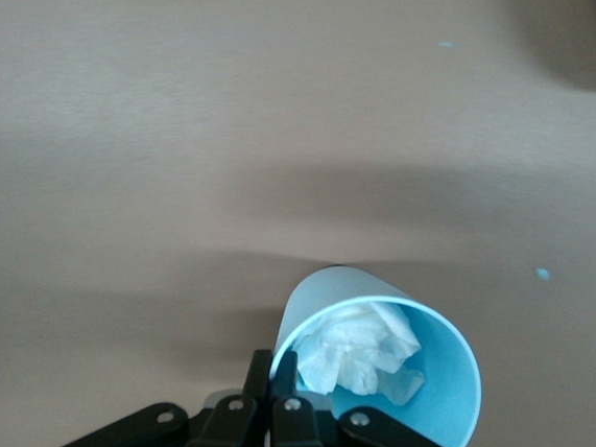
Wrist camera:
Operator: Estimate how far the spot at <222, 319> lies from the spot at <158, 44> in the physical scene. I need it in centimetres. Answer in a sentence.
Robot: From the spot at <158, 44> to the spot at <222, 319> it is 14.2cm.
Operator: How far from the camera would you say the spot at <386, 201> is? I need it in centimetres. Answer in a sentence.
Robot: From the look of it, the spot at <386, 201> is 21.2cm from the camera.
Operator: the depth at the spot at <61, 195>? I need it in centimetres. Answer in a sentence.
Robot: Looking through the camera, the spot at <61, 195> is about 20.4cm away.
